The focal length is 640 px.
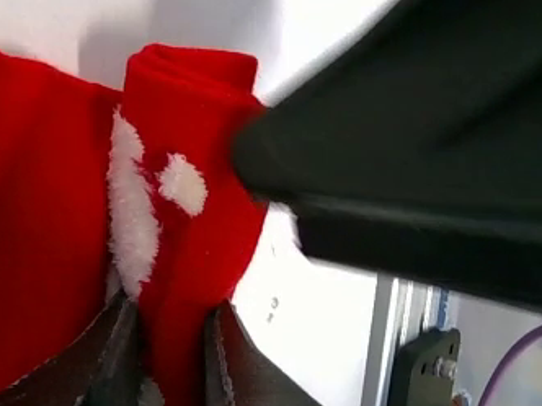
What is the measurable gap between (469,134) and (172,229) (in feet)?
0.19

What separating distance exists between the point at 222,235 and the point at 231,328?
0.065ft

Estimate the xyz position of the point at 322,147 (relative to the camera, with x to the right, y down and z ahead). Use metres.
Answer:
(0.008, -0.009, 0.110)

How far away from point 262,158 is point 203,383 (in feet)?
0.17

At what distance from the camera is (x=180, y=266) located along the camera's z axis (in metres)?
0.13

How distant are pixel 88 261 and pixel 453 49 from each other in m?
0.08

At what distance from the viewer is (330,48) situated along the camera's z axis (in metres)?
0.22

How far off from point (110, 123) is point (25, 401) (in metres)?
0.07

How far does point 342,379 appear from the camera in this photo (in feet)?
0.90

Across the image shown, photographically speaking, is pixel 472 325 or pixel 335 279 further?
pixel 472 325

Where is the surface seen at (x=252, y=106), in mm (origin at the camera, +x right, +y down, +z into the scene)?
(-4, -18, 121)

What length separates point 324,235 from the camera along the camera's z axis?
0.15m

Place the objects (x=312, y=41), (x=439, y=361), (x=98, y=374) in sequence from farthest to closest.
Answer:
(x=439, y=361) → (x=312, y=41) → (x=98, y=374)

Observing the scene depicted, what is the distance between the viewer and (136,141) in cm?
12.5

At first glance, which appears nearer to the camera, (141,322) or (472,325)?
(141,322)

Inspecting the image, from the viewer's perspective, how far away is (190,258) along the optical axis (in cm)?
12.6

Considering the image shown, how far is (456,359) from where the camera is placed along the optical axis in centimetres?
37.3

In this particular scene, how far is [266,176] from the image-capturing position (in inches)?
4.42

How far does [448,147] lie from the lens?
0.333 feet

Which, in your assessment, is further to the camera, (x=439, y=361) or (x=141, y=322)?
(x=439, y=361)

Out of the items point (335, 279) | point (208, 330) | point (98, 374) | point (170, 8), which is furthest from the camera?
point (335, 279)

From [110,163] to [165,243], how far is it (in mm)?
21

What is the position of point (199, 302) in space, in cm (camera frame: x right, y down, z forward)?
(-1.5, 2.0, 12.9)
